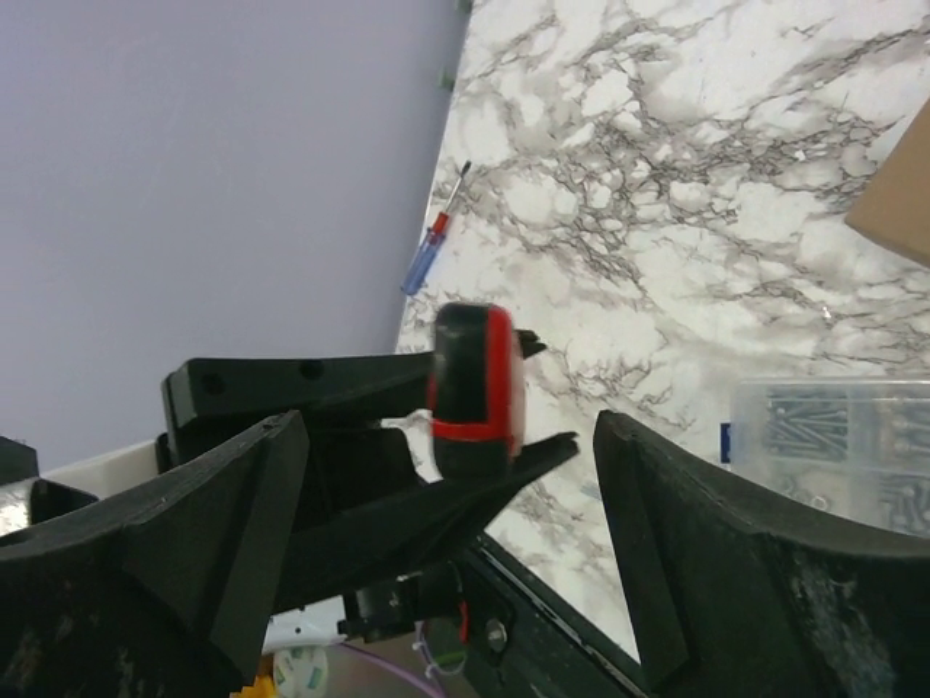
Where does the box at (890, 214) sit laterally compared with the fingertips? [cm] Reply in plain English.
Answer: In the left-right direction, the box at (890, 214) is displaced from the claw by 22.1 centimetres right.
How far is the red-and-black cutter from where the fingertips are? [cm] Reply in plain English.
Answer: The gap between the jaw tips and the red-and-black cutter is about 4.4 centimetres.
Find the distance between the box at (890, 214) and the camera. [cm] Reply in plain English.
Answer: Relative to the camera, the box at (890, 214) sits at a depth of 28.6 centimetres.
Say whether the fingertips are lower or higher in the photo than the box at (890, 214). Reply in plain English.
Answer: In the photo, the fingertips appear lower than the box at (890, 214).
